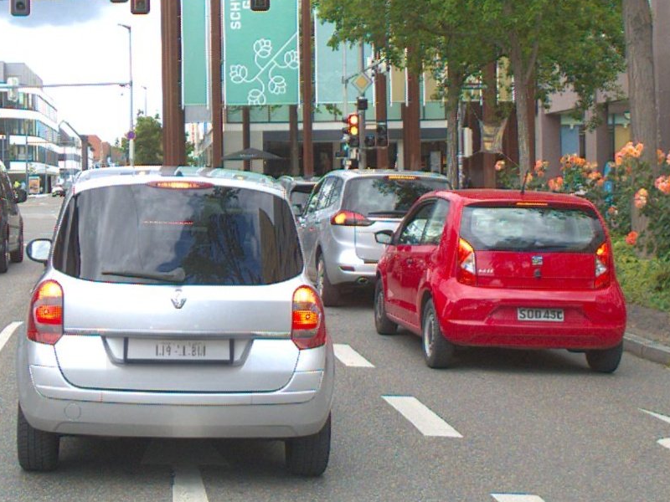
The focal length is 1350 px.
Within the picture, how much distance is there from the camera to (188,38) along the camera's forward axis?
64.1m

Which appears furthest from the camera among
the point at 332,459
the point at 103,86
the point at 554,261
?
the point at 103,86

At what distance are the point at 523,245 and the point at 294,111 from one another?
6038 centimetres

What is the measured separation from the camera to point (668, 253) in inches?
608

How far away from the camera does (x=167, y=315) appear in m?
6.62

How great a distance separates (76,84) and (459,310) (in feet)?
180

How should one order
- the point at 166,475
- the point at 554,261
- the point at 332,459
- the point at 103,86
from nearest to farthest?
the point at 166,475
the point at 332,459
the point at 554,261
the point at 103,86

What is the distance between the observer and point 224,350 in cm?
676

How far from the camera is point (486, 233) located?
11448mm

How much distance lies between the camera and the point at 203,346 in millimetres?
6674

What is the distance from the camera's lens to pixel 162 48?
77.4 metres

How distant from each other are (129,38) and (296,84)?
833 cm

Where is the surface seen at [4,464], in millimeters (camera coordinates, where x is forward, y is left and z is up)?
(7120, 1756, -1090)

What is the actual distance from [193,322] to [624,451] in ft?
9.45

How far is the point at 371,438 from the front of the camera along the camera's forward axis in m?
8.19

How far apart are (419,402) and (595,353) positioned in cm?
294

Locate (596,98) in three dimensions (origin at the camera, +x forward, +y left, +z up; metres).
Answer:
(31.75, -5.96, 3.35)

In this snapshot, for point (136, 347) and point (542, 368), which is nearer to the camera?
point (136, 347)

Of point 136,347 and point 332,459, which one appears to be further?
point 332,459

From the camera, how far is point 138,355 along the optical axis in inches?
264

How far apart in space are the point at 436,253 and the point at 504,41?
48.9ft

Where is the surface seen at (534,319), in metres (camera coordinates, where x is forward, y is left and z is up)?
(11.42, -1.62, -0.53)

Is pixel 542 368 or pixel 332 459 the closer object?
pixel 332 459
